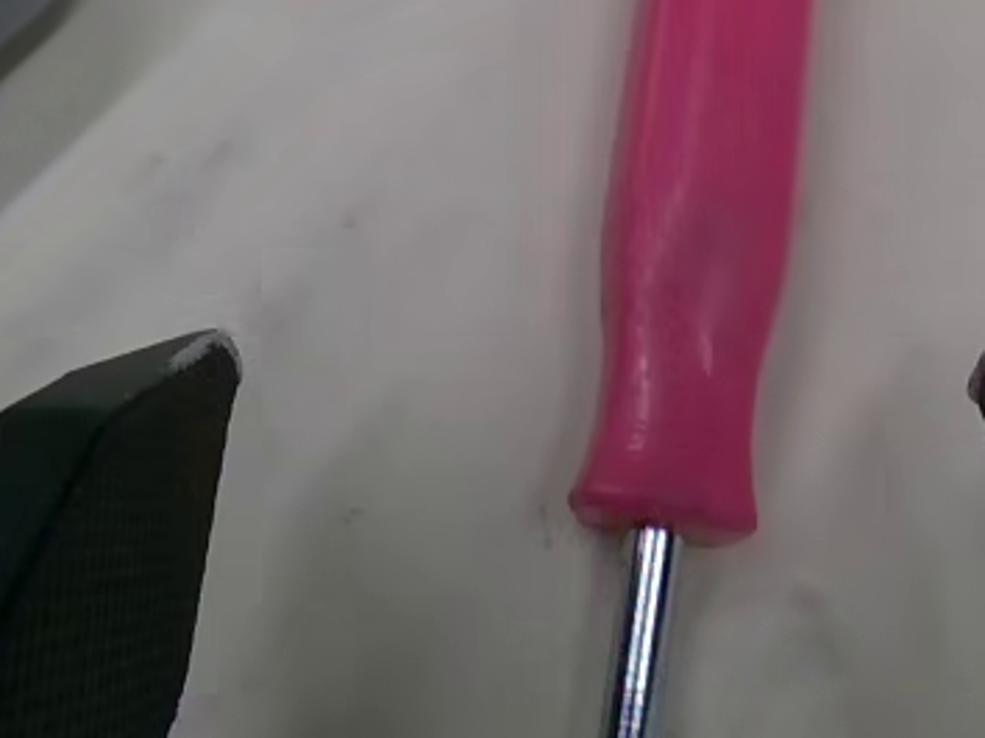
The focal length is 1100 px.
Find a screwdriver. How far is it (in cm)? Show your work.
Pixel: (699, 215)
Opposite edges: (602, 375), (754, 393)
Apparent size = √((754 - 602)² + (393 - 375)²) = 153 px
Real size ≈ 1.5 cm
Distance = focal length · real size / apparent size = 1100 · 1.5 / 153 = 10.8 cm
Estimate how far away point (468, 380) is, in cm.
12.2
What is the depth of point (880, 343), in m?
0.121
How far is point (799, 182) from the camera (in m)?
0.129
